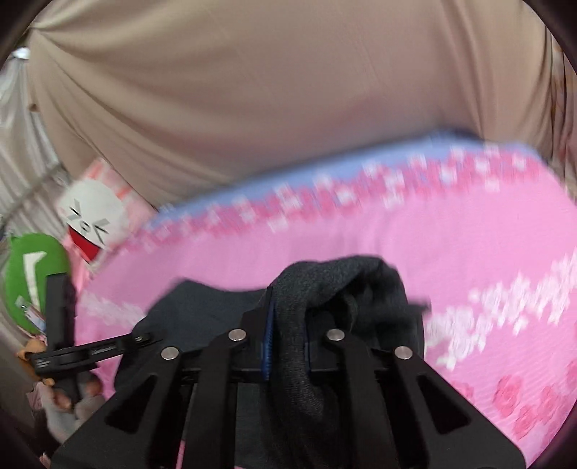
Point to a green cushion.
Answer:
(32, 274)

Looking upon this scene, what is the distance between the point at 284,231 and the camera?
0.365 metres

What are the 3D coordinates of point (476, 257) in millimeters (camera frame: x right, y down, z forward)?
(219, 26, 187)

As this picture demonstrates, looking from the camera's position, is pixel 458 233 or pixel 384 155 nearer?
pixel 458 233

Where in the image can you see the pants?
(324,288)

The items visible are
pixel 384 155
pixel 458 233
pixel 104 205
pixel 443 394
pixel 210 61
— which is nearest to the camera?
pixel 443 394

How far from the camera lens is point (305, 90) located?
1.105 ft

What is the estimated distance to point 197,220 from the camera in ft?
1.772

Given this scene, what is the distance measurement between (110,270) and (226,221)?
1.555 feet

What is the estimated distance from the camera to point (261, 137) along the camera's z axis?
17.18 inches

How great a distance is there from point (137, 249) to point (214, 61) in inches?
21.90

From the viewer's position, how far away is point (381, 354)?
2.72 inches

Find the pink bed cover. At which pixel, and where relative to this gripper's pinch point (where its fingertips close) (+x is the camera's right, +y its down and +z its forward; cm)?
[468, 253], offset (21.2, -1.6, 6.7)

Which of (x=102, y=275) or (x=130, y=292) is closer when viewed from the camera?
(x=130, y=292)

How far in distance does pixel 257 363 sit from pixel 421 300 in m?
0.190

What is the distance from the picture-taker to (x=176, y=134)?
1.461 ft

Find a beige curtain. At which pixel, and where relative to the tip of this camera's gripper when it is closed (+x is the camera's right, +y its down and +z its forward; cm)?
(252, 90), offset (-6.5, -30.4, 21.6)

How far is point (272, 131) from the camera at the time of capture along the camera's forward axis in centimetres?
42.0

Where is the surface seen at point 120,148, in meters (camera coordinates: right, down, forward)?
(-0.520, -0.271, 0.511)

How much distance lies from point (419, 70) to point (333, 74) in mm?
171

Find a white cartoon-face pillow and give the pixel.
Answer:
(93, 220)

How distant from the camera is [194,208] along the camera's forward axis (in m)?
0.615
